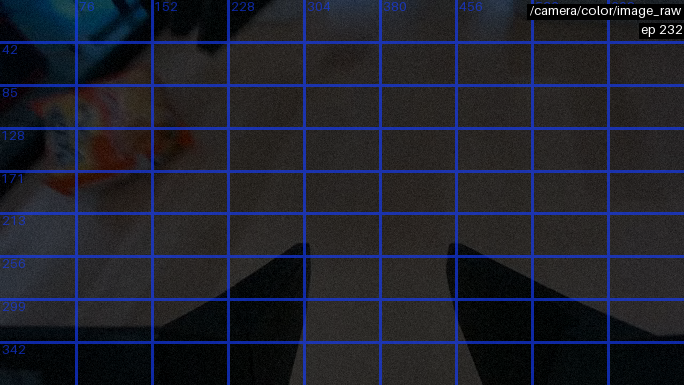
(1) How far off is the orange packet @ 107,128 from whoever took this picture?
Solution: 11.7 in
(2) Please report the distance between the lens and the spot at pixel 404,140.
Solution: 11.5 in
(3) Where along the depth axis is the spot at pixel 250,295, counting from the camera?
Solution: 2.8 in
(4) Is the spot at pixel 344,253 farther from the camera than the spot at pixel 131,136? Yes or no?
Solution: No
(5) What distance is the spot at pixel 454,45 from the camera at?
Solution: 14.2 in
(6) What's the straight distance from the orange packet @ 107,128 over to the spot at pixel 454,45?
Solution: 13.5 in
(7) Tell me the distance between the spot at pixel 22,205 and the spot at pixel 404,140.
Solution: 13.3 in
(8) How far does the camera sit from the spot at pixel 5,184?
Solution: 12.5 in
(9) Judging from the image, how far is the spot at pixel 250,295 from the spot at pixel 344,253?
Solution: 6.7 in
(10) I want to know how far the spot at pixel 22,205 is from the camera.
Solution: 11.9 in
